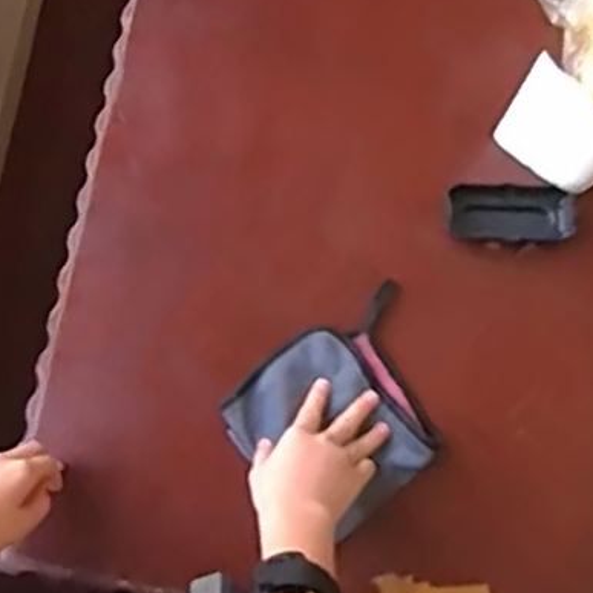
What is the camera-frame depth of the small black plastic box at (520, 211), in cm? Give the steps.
Opposite edges: (447, 216), (577, 216)
Physical size parallel to the image plane ≈ 11.6 cm
Size in pixels = 577 − 447 = 130 px
Focal length ≈ 910 px
Depth = focal length × physical size / size in pixels = 910 × 11.6 / 130 = 81.2 cm
